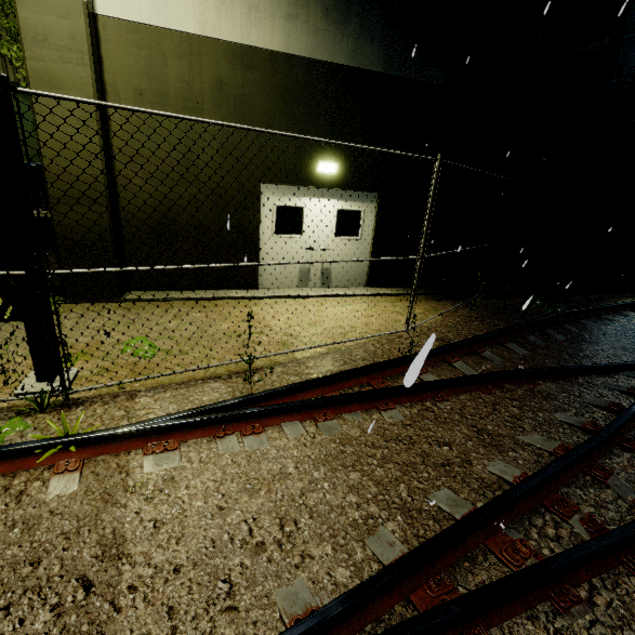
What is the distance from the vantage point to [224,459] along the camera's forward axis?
309 centimetres

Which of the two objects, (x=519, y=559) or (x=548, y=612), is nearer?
(x=548, y=612)

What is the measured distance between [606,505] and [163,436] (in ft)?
12.7

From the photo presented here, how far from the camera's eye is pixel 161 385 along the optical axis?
14.2 feet

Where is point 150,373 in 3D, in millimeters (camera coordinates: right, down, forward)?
(-2275, 768, 4654)

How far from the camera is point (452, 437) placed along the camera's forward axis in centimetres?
365

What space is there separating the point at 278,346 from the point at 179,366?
1776 millimetres

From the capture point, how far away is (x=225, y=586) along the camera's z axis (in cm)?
211

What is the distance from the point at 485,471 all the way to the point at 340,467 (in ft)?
4.39

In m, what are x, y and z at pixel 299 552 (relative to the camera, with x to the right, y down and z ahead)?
(-0.13, 1.61, 2.37)

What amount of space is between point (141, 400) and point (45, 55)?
5.96 metres

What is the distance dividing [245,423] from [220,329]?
123 inches

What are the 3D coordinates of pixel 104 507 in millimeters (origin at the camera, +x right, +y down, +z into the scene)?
(-1593, 1421, 2540)

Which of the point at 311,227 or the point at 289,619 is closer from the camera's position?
the point at 289,619

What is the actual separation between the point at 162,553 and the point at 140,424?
46.5 inches

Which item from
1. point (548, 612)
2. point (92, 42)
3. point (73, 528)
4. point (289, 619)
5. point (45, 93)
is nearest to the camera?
point (289, 619)

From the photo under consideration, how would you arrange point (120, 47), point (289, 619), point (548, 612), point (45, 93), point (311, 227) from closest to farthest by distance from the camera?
1. point (289, 619)
2. point (548, 612)
3. point (45, 93)
4. point (120, 47)
5. point (311, 227)

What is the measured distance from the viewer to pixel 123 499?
2613 mm

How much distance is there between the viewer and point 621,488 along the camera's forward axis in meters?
3.15

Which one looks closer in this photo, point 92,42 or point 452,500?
point 452,500

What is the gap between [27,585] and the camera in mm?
2019

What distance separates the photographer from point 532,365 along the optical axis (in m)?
5.44

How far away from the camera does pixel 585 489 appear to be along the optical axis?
10.2ft
